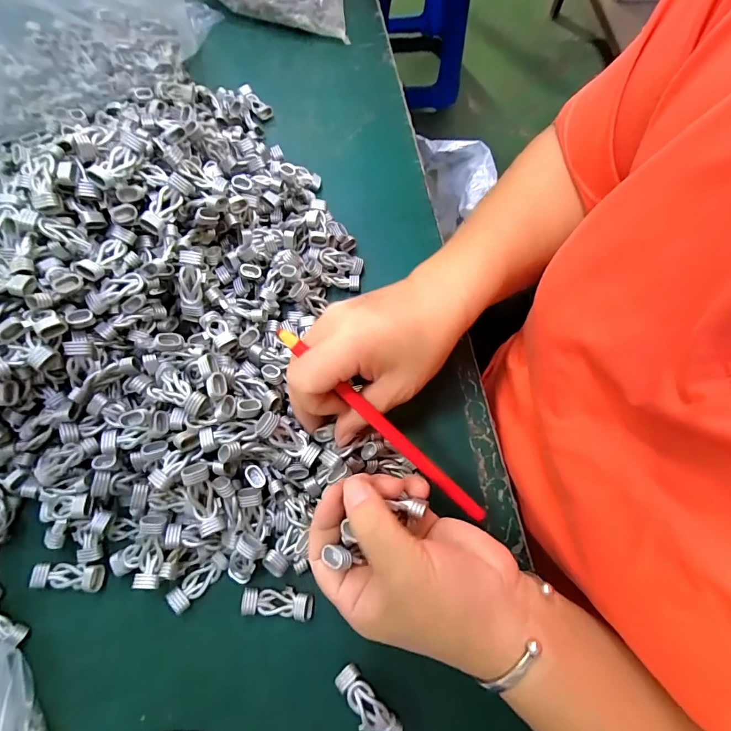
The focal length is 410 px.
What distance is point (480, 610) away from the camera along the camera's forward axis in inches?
7.00

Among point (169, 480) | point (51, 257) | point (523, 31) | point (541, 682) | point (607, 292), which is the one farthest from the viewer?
point (523, 31)

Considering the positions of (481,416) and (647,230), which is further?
(481,416)

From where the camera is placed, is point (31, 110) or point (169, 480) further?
point (31, 110)

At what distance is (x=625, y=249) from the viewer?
19.5 centimetres

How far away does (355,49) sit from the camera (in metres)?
0.430

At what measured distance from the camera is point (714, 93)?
0.543 feet

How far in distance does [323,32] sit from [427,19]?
1077 millimetres

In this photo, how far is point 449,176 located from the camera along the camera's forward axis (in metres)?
0.615

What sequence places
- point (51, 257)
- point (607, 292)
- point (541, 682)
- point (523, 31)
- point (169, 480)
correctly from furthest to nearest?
1. point (523, 31)
2. point (51, 257)
3. point (169, 480)
4. point (607, 292)
5. point (541, 682)

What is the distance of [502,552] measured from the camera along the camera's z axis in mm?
212

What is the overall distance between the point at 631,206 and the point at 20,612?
42.5 centimetres

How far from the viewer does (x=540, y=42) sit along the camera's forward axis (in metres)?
1.318

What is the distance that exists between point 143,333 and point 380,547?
22.2cm

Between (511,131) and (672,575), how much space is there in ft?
4.641

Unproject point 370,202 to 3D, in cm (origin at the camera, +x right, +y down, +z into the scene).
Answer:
(0.5, -15.0, 37.3)

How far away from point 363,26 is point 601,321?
0.435m

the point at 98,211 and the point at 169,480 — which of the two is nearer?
the point at 169,480

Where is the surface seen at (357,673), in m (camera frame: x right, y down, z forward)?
(-0.005, 0.186, 0.245)

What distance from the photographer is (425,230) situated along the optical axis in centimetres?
36.1

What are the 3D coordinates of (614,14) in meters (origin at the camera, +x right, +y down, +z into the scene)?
(0.686, -0.965, 1.118)

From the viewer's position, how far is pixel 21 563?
272mm

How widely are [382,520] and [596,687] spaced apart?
0.114 m
